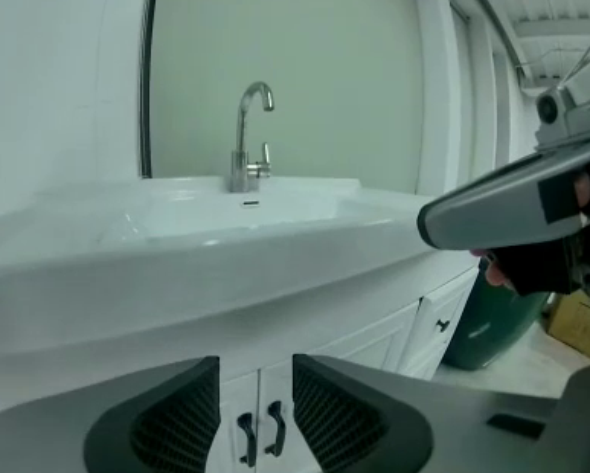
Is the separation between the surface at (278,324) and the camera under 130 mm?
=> no
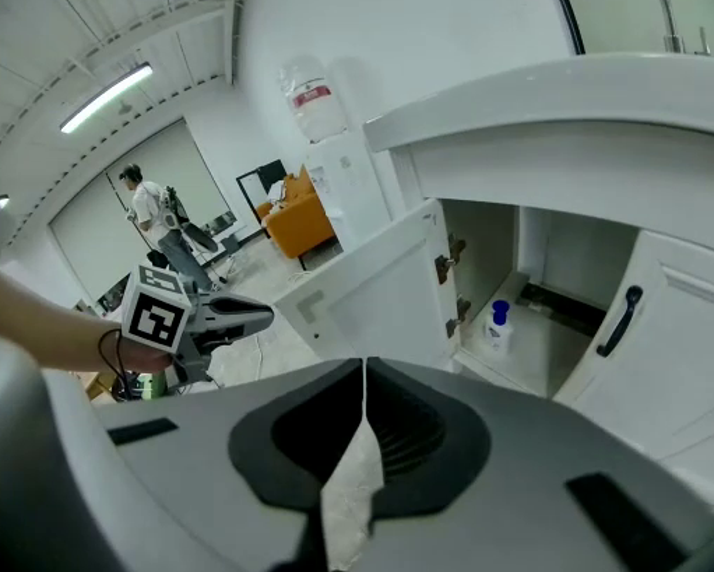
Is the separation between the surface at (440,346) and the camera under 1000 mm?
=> yes
